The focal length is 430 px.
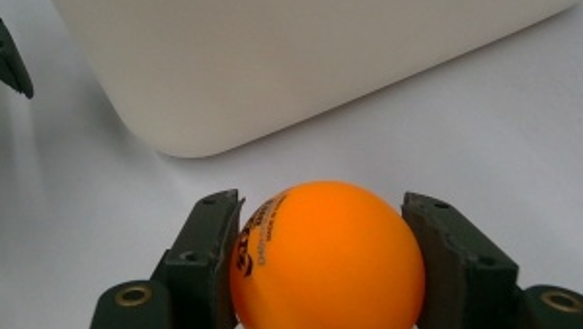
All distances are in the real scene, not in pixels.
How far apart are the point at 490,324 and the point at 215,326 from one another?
1.68 inches

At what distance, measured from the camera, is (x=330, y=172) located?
0.174 meters

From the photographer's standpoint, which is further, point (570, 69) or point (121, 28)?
point (570, 69)

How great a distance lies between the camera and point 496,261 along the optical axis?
0.064 metres

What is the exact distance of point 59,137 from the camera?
0.647 ft

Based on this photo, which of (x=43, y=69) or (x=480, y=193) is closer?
(x=480, y=193)

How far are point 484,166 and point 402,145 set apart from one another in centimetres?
3.3

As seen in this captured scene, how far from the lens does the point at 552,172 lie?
0.168 metres

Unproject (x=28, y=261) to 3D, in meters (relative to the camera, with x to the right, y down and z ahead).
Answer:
(-0.101, 0.038, 0.157)

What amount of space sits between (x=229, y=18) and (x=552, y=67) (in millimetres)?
160

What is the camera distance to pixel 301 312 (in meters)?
0.062

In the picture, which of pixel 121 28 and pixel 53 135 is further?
pixel 53 135

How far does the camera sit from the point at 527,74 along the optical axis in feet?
0.664

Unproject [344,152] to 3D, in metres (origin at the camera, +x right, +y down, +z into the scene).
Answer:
(0.022, -0.005, 0.180)

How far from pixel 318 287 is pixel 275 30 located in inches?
3.96

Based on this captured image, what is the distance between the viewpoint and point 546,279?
14.0 centimetres

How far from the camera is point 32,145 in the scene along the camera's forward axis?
196 millimetres

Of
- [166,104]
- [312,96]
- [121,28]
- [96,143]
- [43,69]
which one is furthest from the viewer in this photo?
[43,69]

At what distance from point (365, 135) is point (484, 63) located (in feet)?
0.244

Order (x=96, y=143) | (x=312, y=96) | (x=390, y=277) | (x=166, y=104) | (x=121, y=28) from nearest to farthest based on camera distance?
(x=390, y=277)
(x=121, y=28)
(x=166, y=104)
(x=312, y=96)
(x=96, y=143)

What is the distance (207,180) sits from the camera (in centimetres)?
17.6

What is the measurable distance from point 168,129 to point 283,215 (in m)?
0.101

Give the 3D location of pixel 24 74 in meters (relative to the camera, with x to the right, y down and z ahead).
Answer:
(-0.090, -0.030, 0.141)
